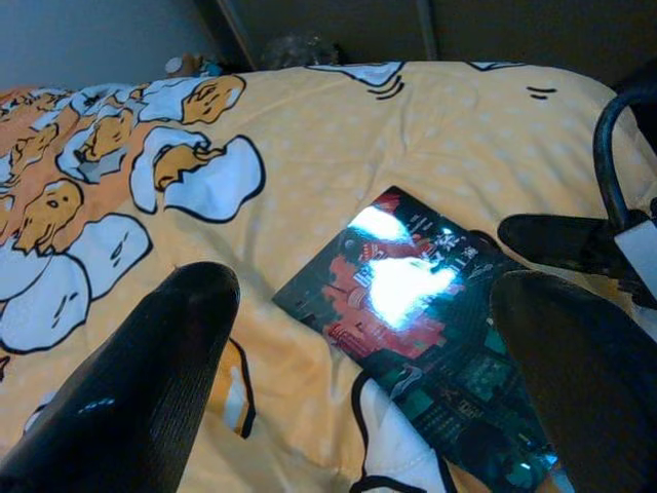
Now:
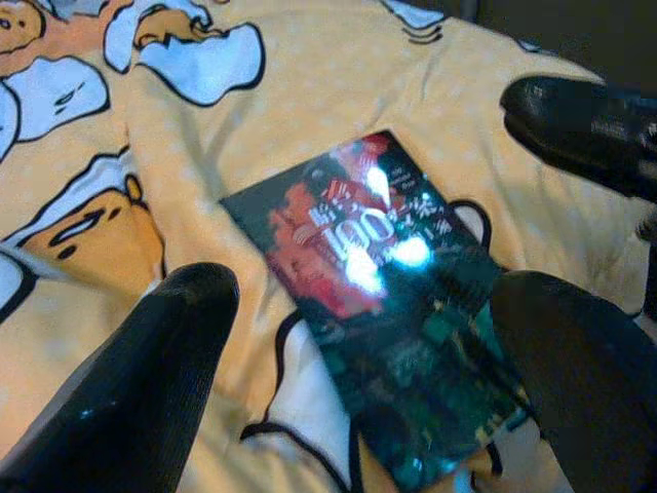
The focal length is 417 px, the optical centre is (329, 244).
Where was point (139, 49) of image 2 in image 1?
[161, 192]
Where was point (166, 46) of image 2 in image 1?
[182, 182]
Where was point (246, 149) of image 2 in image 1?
[274, 246]
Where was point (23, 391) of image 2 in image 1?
out of view
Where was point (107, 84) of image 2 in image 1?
[145, 227]
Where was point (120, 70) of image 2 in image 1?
[151, 211]
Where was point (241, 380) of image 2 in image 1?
[335, 448]
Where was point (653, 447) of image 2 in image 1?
on the gripper
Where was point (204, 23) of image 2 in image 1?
[204, 145]
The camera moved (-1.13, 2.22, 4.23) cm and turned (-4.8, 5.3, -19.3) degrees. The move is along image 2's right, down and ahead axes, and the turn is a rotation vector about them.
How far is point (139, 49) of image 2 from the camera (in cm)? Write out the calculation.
Match in image 1: (161, 192)
Lens distortion: small
With the camera's turn undone = (161, 192) rotated by (4.8, -5.3, 19.3) degrees = (146, 91)
Parallax in y = 91 - 49 = 42 px
Pixels from centre = 91 - 244 = -153 px
Depth = (focal length × move down - pixels from centre × move ahead) / parallax = (417 × 2.22 - (-153) × 4.23) / 42 = (925.74 - (-647.19)) / 42 = 1572.93 / 42 = 37.5 cm
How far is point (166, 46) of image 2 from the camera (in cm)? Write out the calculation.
Match in image 1: (182, 182)
Lens distortion: small
With the camera's turn undone = (182, 182) rotated by (4.8, -5.3, 19.3) degrees = (171, 89)
Parallax in y = 89 - 46 = 43 px
Pixels from centre = 89 - 244 = -155 px
Depth = (focal length × move down - pixels from centre × move ahead) / parallax = (417 × 2.22 - (-155) × 4.23) / 43 = (925.74 - (-655.65)) / 43 = 1581.39 / 43 = 36.8 cm
